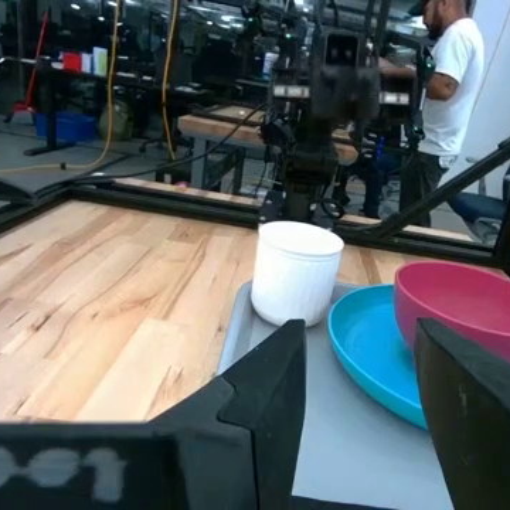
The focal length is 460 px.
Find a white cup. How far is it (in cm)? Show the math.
Pixel: (299, 248)
Endpoints: (255, 269), (335, 280)
Span in pixels = √((335 − 255)² + (280 − 269)²) = 81 px
Actual span ≈ 8.0 cm
Distance = focal length × actual span ÷ span in pixels = 460 × 8.0 ÷ 81 = 45.4 cm
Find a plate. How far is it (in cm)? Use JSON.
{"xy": [369, 346], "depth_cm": 44.3}
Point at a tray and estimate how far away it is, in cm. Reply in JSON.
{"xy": [369, 465], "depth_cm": 31.2}
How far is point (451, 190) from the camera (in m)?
0.747
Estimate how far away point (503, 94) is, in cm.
335.2
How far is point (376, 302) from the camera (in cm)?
51.6
